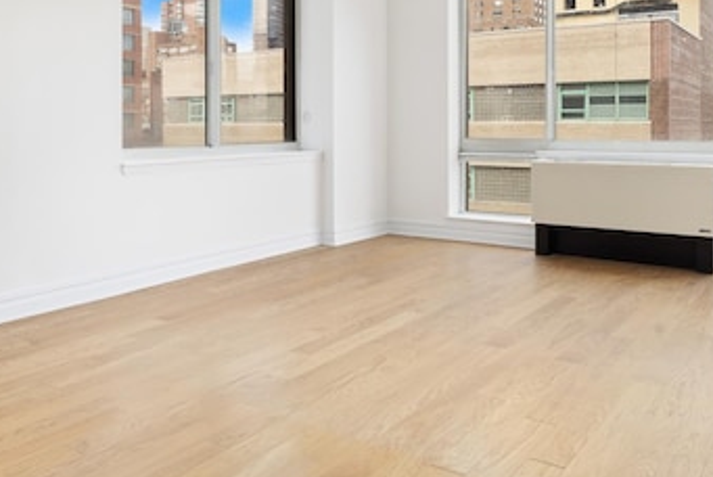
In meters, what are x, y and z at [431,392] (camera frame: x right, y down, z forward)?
(0.26, 0.54, 2.75)

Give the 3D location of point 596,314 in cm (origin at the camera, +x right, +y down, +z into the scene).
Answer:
(120, 37, 389)

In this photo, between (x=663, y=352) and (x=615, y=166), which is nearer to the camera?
(x=663, y=352)

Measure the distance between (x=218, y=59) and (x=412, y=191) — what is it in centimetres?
212

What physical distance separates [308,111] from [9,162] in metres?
2.74

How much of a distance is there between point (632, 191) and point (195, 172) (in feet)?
9.53

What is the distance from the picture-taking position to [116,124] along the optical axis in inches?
165

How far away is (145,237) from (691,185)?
345cm

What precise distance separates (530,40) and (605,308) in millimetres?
2811

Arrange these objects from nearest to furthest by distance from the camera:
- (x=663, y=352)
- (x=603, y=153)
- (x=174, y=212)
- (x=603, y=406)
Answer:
(x=603, y=406) → (x=663, y=352) → (x=174, y=212) → (x=603, y=153)

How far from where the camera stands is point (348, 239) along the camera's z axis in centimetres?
615

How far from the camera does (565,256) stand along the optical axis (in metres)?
5.60

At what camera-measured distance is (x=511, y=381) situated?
9.43 ft

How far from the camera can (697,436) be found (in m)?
2.39

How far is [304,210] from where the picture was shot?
5851 mm

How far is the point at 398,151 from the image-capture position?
6.50m

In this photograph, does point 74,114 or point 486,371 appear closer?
point 486,371

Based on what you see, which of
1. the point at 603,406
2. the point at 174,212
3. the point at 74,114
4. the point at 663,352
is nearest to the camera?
the point at 603,406

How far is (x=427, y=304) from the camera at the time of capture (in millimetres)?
4073

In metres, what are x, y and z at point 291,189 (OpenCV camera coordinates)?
(-0.50, -0.38, 5.69)

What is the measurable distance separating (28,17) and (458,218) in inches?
146

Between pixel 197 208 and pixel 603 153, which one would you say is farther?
pixel 603 153

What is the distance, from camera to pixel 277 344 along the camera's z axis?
3329mm
